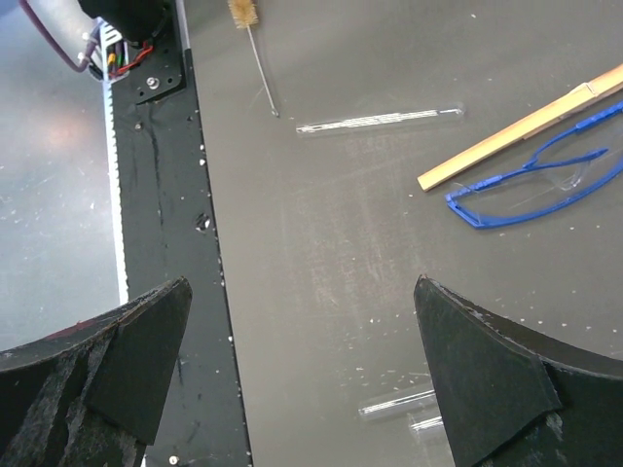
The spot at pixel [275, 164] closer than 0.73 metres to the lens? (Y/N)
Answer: Y
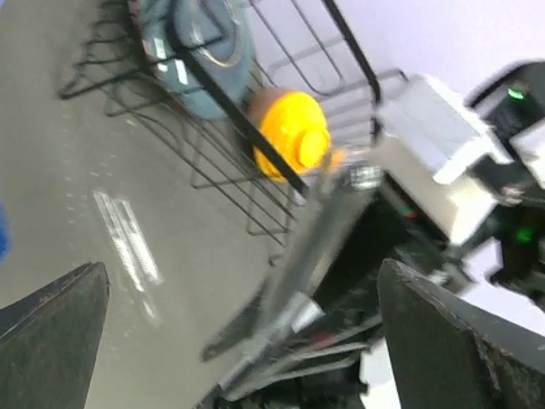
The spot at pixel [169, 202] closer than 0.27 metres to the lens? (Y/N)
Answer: N
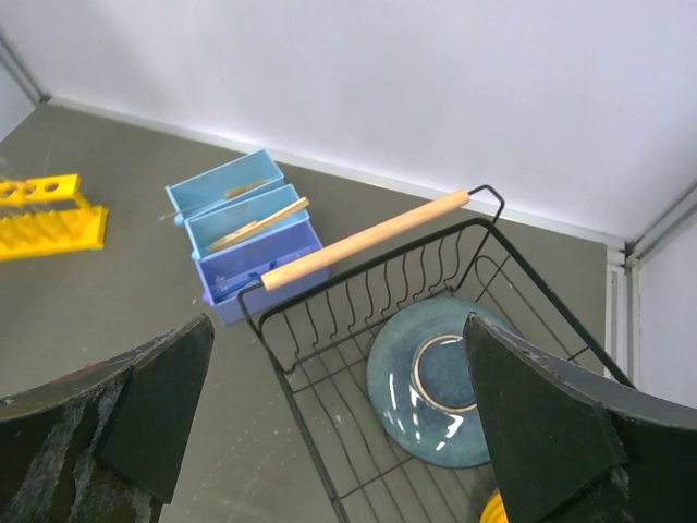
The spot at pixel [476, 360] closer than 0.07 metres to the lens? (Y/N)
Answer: N
